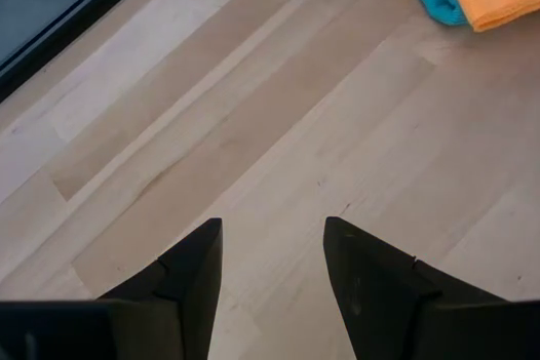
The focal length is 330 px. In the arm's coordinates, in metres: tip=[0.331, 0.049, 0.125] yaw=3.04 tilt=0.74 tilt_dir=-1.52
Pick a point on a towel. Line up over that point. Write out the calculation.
Towel: pixel (492, 7)
Where the gripper would land: (282, 276)
Offset right in the picture: about 0.157 m
Offset up in the picture: about 0.176 m
Picture right, in the arm's axes = (cos(yaw), sin(yaw)) = (cos(3.04), sin(3.04)) = (-0.995, 0.101)
Picture up, in the arm's axes = (-sin(yaw), cos(yaw)) = (-0.101, -0.995)
Move = offset right * picture right + offset up * picture up = 0.157 * (-0.995, 0.101) + 0.176 * (-0.101, -0.995) = (-0.174, -0.159) m
Target = tip + move = (0.331, 0.049) + (-0.174, -0.159) = (0.157, -0.110) m
Length of the move = sqrt((-0.174)^2 + (-0.159)^2) = 0.236 m
Lined up before the move (within 0.02 m)? 0.236 >= 0.02, so no
